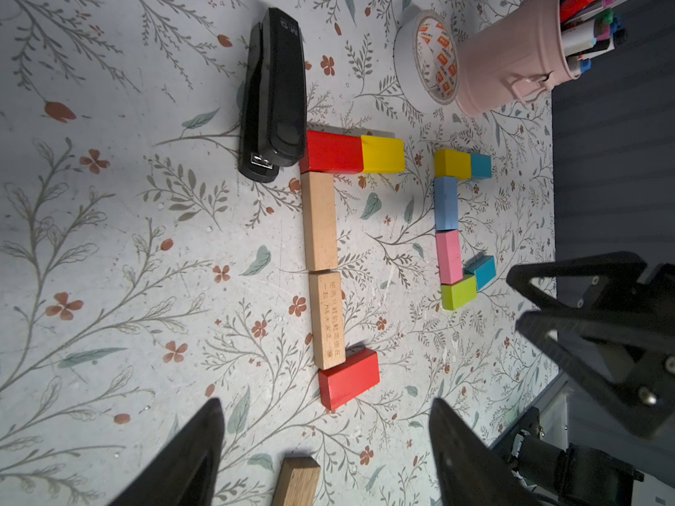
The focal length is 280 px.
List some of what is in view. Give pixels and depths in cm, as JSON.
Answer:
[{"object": "black stapler", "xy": [273, 88], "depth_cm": 17.3}, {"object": "yellow block", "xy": [382, 154], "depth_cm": 27.5}, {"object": "red block", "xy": [331, 153], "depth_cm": 23.6}]

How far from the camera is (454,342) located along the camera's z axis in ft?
1.268

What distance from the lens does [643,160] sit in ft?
1.853

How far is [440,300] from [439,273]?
3.3cm

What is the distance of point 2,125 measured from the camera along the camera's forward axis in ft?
0.422

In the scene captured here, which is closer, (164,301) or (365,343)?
(164,301)

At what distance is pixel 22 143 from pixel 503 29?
436 millimetres

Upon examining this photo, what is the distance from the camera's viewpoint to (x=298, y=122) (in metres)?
0.181

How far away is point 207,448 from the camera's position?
0.080m

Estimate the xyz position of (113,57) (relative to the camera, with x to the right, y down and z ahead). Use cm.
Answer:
(-12.8, -10.4, 15.6)

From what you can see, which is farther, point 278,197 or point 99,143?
point 278,197

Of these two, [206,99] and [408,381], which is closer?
[206,99]

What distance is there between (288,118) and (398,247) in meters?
0.183

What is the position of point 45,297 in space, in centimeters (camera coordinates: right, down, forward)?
(-15.0, 2.1, 13.9)

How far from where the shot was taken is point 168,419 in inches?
6.85

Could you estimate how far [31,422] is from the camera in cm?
13.6

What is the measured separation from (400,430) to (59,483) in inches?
11.26

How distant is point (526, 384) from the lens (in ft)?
1.775
